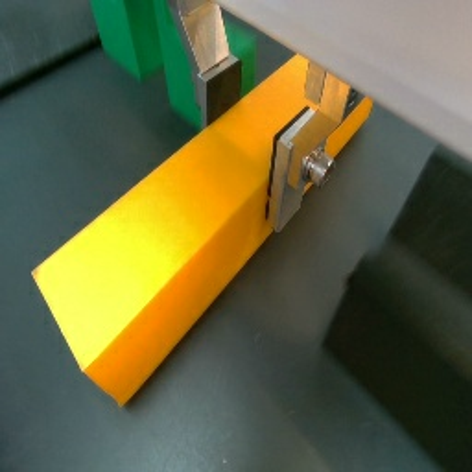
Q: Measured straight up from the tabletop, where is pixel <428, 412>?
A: It's 2.1 cm up.
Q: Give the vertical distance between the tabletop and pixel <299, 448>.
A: Its height is 0.0 cm.
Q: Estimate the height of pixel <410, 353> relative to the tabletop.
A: Its height is 3.7 cm.
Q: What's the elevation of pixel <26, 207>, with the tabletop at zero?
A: Its height is 0.0 cm.
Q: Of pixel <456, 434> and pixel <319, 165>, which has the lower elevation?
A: It's pixel <456, 434>.
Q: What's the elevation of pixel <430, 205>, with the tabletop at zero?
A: Its height is 2.3 cm.
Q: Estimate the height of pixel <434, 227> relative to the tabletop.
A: It's 1.9 cm up.
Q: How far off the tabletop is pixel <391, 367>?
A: Its height is 2.5 cm.
